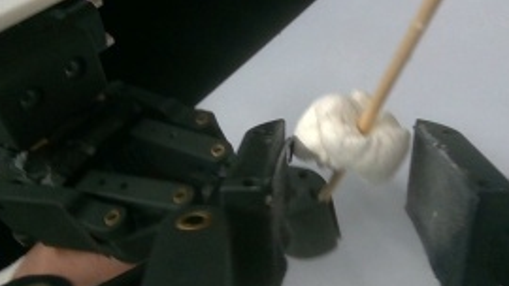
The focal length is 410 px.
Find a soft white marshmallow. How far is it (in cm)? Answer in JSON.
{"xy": [332, 143], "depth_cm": 8.5}
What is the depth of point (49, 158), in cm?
14.3
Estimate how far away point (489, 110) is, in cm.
24.5
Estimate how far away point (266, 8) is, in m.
0.964
